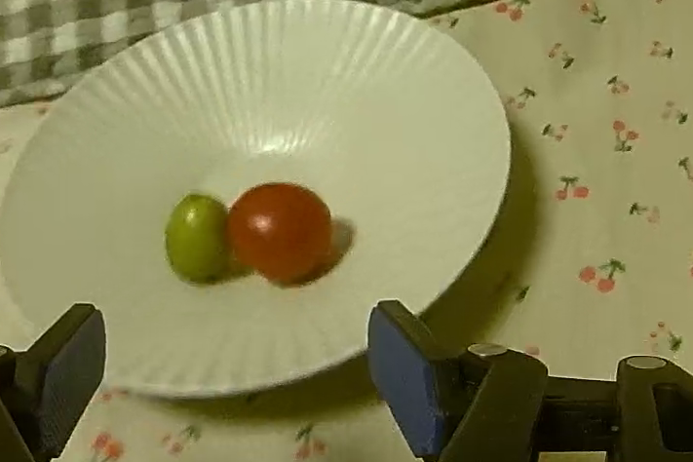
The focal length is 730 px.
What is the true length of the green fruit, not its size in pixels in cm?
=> ~3 centimeters
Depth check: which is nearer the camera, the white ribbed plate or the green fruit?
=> The green fruit
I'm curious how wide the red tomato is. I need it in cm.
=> ~4 centimeters
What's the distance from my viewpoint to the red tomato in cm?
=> ~27 centimeters
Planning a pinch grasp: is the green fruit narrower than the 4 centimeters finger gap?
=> Yep
